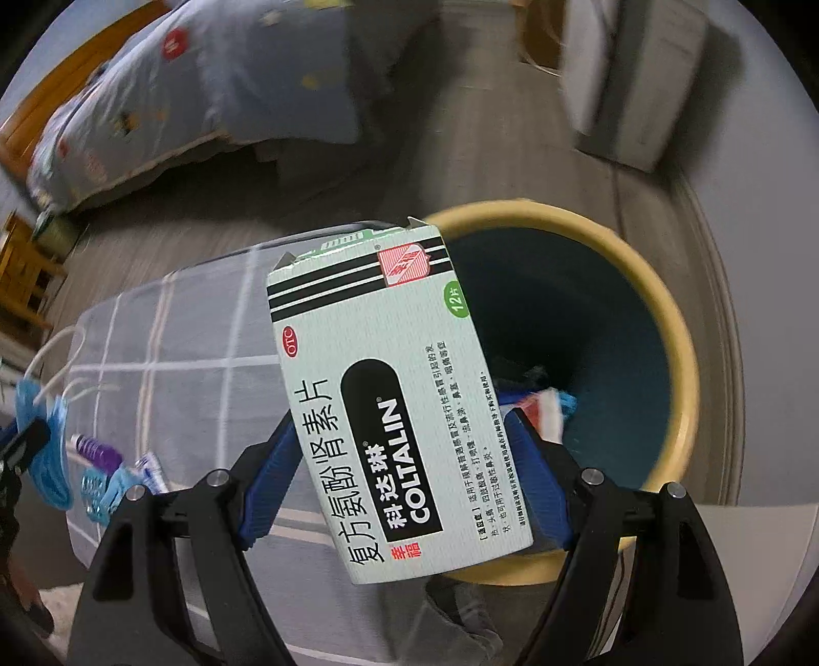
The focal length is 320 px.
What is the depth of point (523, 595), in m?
0.311
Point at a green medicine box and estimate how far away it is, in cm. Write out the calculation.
Pixel: (394, 405)
Endpoints: (297, 435), (490, 375)
Apparent size = sqrt((490 - 297)**2 + (435 - 375)**2) = 202 px
Real size ~ 6.9 cm
Depth = focal length * real size / apparent size = 320 * 6.9 / 202 = 10.9 cm
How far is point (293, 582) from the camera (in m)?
0.167
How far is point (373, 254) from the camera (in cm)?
11.3
